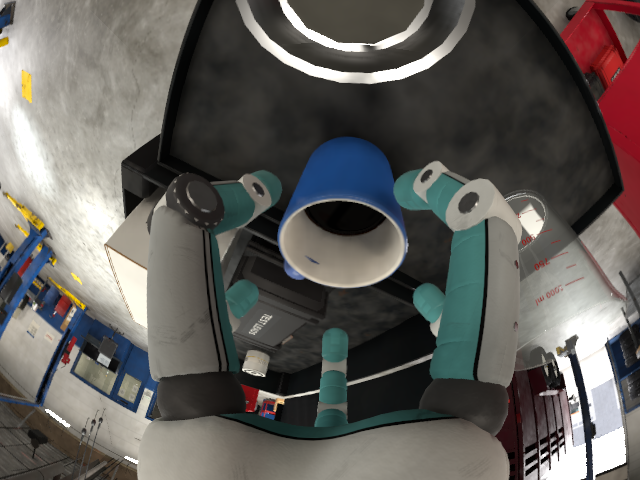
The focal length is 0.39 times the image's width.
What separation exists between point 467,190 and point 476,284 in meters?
0.031

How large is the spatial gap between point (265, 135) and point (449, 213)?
182mm

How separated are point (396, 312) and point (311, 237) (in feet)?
1.159

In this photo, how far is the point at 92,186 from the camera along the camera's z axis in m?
1.559

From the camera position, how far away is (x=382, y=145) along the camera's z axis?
0.642 ft

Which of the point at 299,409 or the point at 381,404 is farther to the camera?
the point at 299,409

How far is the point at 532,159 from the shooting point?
170 mm

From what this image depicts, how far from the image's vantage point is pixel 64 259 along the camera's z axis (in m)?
2.844

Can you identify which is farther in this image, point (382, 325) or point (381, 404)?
point (382, 325)

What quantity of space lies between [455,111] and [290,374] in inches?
39.21

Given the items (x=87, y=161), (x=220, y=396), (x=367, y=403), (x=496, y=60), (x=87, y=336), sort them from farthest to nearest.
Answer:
(x=87, y=336) → (x=87, y=161) → (x=367, y=403) → (x=496, y=60) → (x=220, y=396)

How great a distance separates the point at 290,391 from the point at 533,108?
1.005 m

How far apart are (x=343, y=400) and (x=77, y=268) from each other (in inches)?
201.47

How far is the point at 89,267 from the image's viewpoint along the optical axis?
2.721 meters

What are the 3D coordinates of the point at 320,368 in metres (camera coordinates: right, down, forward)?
(0.002, 0.403, 0.715)

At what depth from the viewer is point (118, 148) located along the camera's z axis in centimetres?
128.4

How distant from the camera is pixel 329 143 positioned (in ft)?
0.618

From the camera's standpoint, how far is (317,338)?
1.985 ft

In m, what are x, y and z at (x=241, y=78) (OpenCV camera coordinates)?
(-0.064, -0.131, 0.168)

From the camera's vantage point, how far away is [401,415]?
32 mm

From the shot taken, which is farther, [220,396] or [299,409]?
[299,409]

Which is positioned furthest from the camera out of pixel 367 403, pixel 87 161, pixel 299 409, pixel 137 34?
pixel 87 161

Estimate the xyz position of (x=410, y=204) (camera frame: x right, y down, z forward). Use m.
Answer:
(0.040, -0.016, 0.105)
